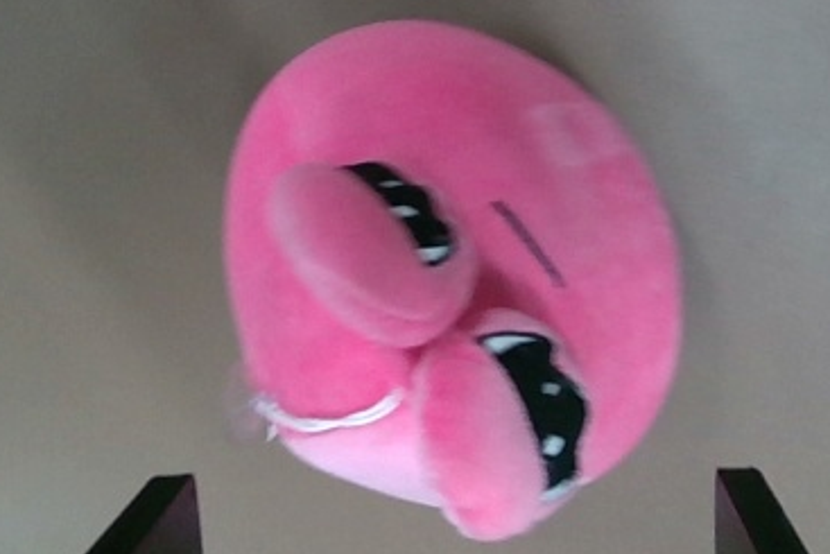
The width of the toy is 18 centimeters.
